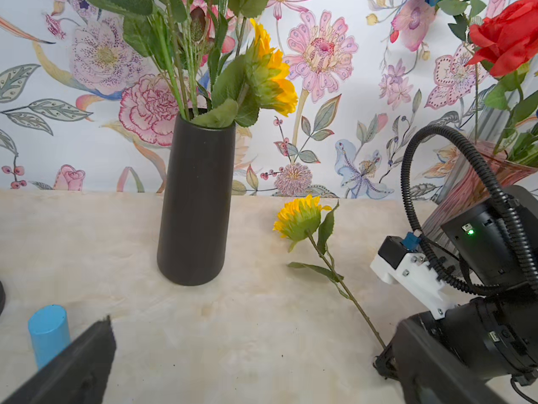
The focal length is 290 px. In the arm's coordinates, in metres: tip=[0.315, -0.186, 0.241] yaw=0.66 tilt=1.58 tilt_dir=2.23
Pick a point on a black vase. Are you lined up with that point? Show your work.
Black vase: pixel (203, 149)
Where the gripper would land if lowered vertically: below the image
Gap right in the image ≈ -0.050 m
Gap up in the image ≈ 0.230 m
Image right, in the arm's axes = (cos(yaw), sin(yaw)) = (cos(0.66), sin(0.66)) = (0.790, 0.613)
Image up, in the arm's axes = (-sin(yaw), cos(yaw)) = (-0.613, 0.790)
Move = gap right × image right + gap up × image up = -0.050 × (0.790, 0.613) + 0.230 × (-0.613, 0.790) = (-0.180, 0.151) m
Goal = tip + move = (0.315, -0.186) + (-0.180, 0.151) = (0.135, -0.035) m
Distance to move = √((-0.180)² + 0.151²) = 0.235 m
Lined up (within 0.02 m)? 0.235 ≥ 0.02, so no
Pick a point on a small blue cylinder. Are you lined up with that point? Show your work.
Small blue cylinder: pixel (50, 319)
Where the gripper would land if lowered vertically: below the image
Gap right in the image ≈ -0.157 m
Gap up in the image ≈ 0.118 m
Image right, in the arm's axes = (cos(yaw), sin(yaw)) = (cos(0.66), sin(0.66)) = (0.790, 0.613)
Image up, in the arm's axes = (-sin(yaw), cos(yaw)) = (-0.613, 0.790)
Move = gap right × image right + gap up × image up = -0.157 × (0.790, 0.613) + 0.118 × (-0.613, 0.790) = (-0.196, -0.003) m
Goal = tip + move = (0.315, -0.186) + (-0.196, -0.003) = (0.119, -0.189) m
Distance to move = √((-0.196)² + (-0.003)²) = 0.196 m
Lined up (within 0.02 m)? 0.196 ≥ 0.02, so no
